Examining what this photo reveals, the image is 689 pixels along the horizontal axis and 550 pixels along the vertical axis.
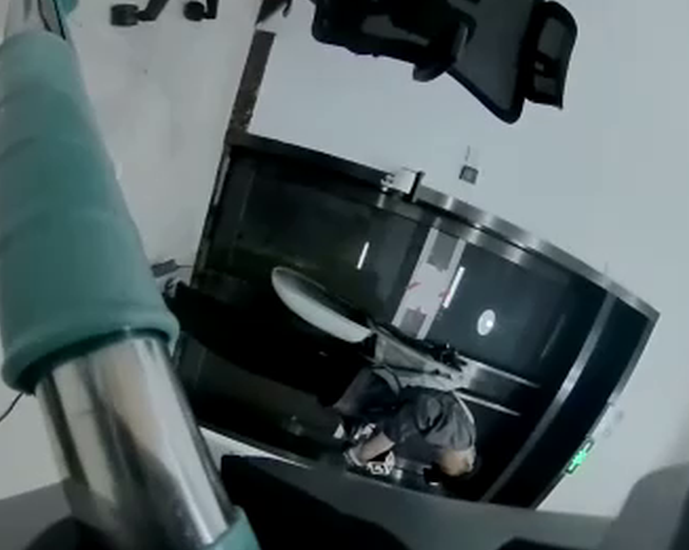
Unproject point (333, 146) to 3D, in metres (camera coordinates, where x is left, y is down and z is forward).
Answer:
(0.027, -0.642, 1.598)

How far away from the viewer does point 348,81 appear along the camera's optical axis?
60.24 inches

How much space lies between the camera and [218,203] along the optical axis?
5.226 feet

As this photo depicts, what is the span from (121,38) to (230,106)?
3.037 feet

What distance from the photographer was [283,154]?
1642 mm

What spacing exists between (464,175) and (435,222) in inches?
11.70

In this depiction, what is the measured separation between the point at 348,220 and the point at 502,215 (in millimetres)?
821

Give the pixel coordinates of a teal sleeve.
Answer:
[60, 211]

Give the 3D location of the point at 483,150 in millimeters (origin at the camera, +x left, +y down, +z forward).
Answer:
(-728, -615, 1651)

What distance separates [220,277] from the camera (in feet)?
5.937

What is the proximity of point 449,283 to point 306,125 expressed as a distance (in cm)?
116.7

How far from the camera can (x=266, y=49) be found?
145.3cm

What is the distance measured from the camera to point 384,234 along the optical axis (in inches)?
73.09

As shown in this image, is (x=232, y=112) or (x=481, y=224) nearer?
(x=232, y=112)

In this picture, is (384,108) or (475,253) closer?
(384,108)

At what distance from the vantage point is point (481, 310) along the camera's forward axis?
78.15 inches

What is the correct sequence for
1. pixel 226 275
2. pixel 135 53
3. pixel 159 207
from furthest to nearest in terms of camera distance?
pixel 226 275 > pixel 159 207 > pixel 135 53

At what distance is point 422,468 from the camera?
2152 mm
